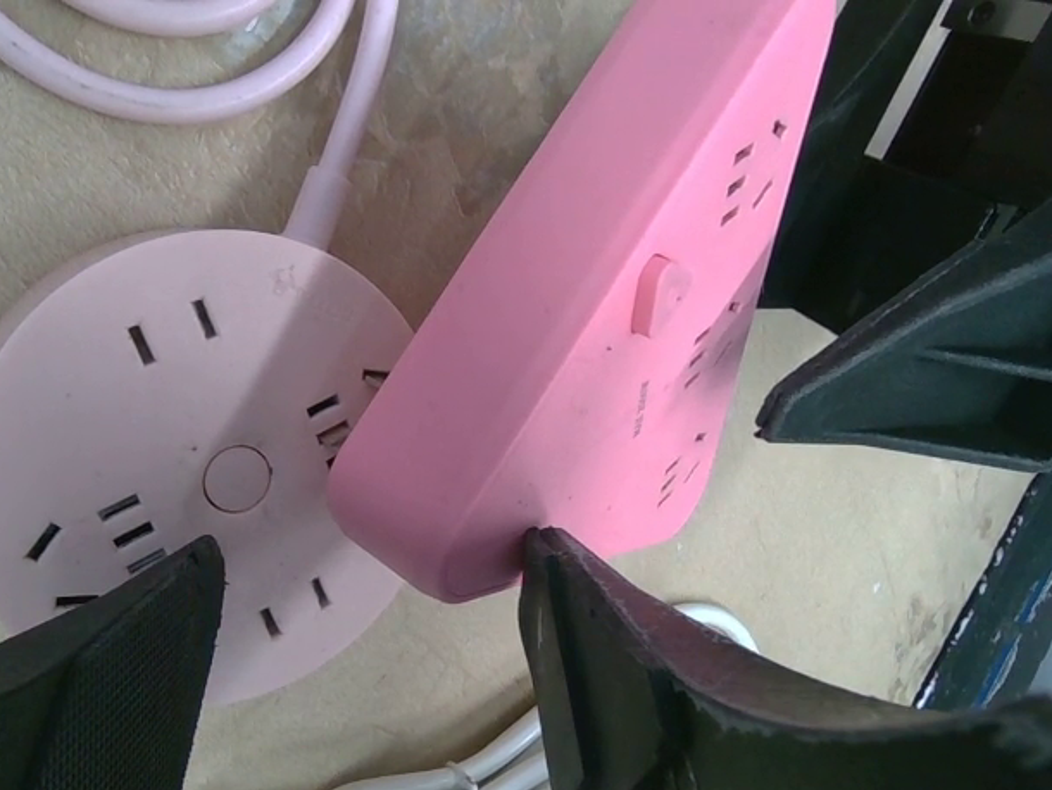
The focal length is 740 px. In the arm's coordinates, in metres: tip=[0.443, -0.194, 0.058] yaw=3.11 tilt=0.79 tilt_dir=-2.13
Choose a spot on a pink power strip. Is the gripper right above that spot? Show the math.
Pink power strip: pixel (544, 423)
Spot straight below the gripper: (380, 541)
Error right in the image ≈ 0.020 m
Error up in the image ≈ 0.027 m
Image right, in the arm's axes = (cos(yaw), sin(yaw)) = (cos(3.11), sin(3.11)) = (-1.000, 0.032)
Image up, in the arm's axes = (-sin(yaw), cos(yaw)) = (-0.032, -1.000)
Move = error right × image right + error up × image up = 0.020 × (-1.000, 0.032) + 0.027 × (-0.032, -1.000) = (-0.021, -0.026) m
New position = tip + move = (0.443, -0.194) + (-0.021, -0.026) = (0.422, -0.220) m
Distance to move = √((-0.021)² + (-0.026)²) = 0.033 m
Lined up (within 0.02 m)? 0.033 ≥ 0.02, so no
